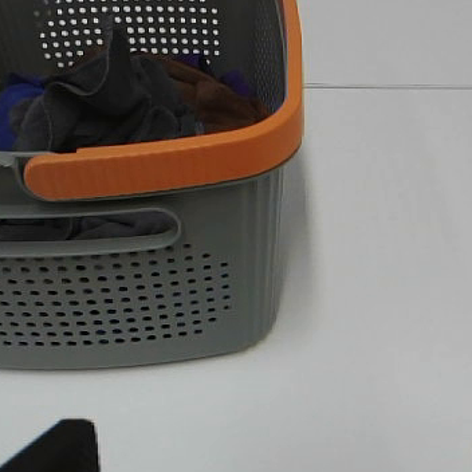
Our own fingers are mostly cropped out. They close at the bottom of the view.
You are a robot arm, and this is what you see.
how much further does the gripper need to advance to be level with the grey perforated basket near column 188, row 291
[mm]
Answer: Roughly 283 mm.
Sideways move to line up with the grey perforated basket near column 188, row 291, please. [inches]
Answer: 2.3 in left.
